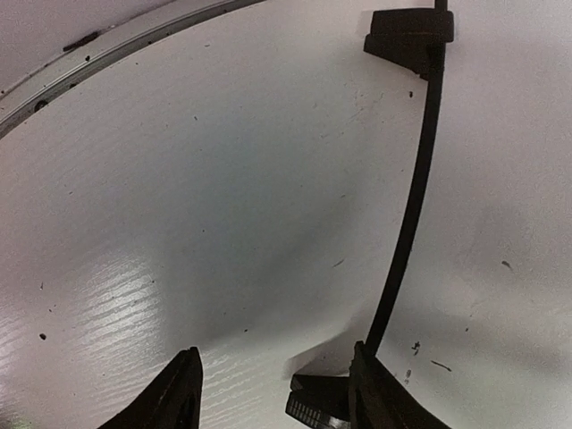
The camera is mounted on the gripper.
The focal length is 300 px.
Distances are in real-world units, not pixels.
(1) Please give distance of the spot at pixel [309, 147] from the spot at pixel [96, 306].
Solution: ~11.0 centimeters.
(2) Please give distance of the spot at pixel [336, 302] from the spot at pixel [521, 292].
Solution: ~8.0 centimeters.
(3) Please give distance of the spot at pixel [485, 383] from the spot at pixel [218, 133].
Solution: ~13.1 centimeters.
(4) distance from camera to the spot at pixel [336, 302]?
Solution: ~13.3 centimeters.
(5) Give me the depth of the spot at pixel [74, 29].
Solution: ~8.5 centimeters.
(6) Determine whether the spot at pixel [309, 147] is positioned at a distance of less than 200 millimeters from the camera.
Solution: Yes.
